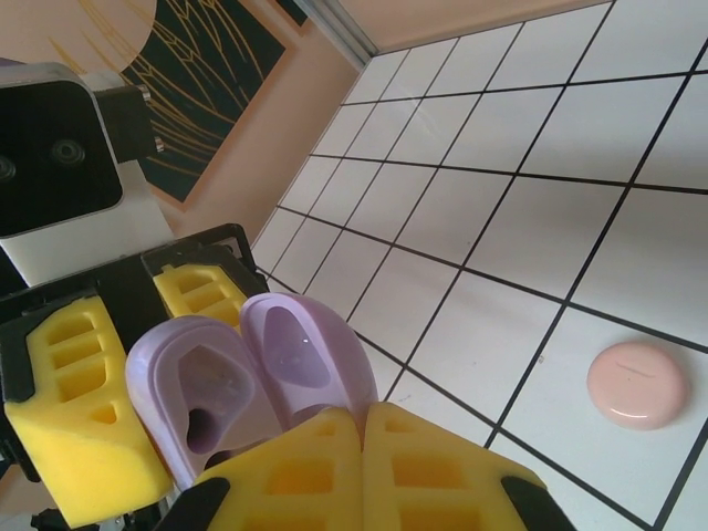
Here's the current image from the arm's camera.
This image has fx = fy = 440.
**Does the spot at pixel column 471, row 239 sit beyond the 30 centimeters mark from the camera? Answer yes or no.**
yes

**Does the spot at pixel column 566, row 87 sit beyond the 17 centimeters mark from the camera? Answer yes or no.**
yes

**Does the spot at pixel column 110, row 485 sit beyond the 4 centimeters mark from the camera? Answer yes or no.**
yes

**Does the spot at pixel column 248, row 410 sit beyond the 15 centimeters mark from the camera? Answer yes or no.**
no

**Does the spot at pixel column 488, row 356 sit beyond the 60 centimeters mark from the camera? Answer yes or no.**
no

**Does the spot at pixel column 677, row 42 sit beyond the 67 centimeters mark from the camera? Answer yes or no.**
no

